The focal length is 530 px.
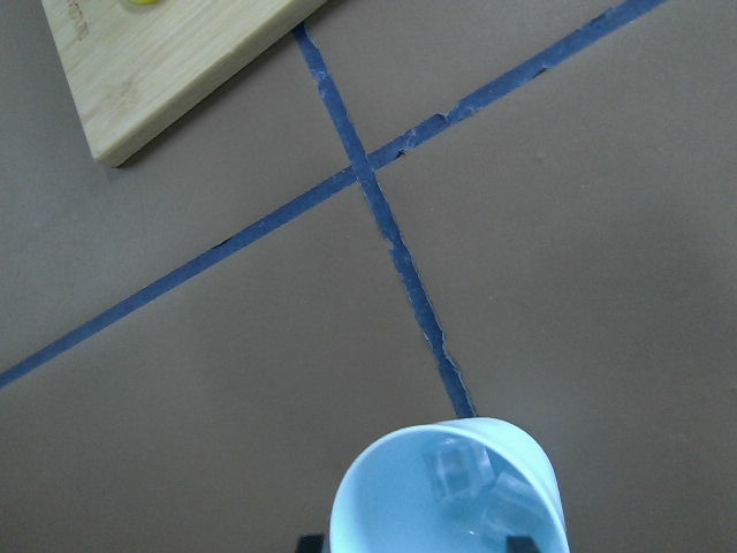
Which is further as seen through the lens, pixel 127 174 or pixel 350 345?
pixel 127 174

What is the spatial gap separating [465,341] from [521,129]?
103 mm

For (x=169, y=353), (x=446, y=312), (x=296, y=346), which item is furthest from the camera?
(x=169, y=353)

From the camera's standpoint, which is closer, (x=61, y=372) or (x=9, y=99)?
(x=61, y=372)

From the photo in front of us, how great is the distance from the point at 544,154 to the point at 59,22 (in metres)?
0.340

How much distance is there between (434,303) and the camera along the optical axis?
260mm

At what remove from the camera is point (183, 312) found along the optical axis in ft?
1.050

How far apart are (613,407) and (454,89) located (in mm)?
166

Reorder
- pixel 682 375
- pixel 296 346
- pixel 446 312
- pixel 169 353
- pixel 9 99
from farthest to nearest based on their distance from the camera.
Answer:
pixel 9 99
pixel 169 353
pixel 296 346
pixel 446 312
pixel 682 375

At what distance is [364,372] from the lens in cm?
27.1

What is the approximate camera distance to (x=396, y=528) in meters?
0.210

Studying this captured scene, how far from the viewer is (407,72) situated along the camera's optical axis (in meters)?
0.276

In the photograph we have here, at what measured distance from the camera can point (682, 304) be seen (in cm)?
22.0

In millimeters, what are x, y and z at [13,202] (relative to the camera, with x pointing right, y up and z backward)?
(-263, 54, -391)

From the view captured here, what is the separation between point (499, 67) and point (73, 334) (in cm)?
31.1

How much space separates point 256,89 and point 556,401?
0.236 metres

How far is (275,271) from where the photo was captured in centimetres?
29.7

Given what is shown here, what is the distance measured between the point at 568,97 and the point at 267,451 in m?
0.234

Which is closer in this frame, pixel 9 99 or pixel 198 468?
pixel 198 468

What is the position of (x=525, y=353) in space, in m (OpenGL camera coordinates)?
(0.071, -0.036, -0.242)

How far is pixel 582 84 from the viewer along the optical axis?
24.2 cm

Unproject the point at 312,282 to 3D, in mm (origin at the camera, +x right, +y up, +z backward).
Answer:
(-31, -4, -288)

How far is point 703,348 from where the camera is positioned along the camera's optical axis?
0.707 ft
